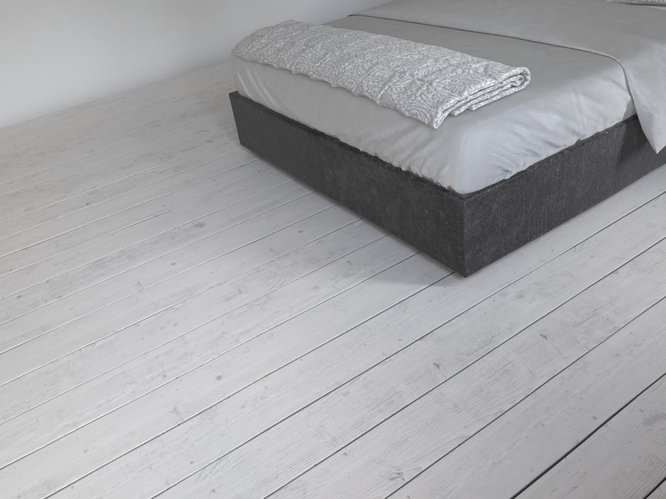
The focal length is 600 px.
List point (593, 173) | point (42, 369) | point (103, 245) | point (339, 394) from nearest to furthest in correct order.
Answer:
point (339, 394) → point (42, 369) → point (593, 173) → point (103, 245)

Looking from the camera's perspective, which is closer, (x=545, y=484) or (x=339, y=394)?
(x=545, y=484)

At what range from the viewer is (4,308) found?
7.22 feet

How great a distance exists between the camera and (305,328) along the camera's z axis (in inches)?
73.9

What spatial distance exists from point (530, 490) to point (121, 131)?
10.4ft

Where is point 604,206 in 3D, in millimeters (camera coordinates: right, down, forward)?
(1012, -162, 2231)

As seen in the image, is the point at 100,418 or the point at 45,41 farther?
the point at 45,41

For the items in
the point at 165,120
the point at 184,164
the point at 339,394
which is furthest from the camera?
the point at 165,120

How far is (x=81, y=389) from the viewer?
178cm

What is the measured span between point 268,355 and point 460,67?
1.10 metres

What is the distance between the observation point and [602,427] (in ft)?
4.67

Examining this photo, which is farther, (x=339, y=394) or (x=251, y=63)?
(x=251, y=63)

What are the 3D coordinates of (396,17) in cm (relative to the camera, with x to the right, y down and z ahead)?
(30, -109, 283)

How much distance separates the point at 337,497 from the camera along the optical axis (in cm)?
137

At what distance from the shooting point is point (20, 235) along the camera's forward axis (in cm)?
267

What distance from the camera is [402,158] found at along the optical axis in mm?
1955

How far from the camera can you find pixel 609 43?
2.08 m

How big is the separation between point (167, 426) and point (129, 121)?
268cm

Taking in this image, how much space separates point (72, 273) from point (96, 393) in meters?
0.74

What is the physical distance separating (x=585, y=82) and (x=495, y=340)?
2.91ft

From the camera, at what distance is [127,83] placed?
4.45 m

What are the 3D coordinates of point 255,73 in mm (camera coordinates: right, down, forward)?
(-339, -775, 2636)

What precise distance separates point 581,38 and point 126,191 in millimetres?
2099
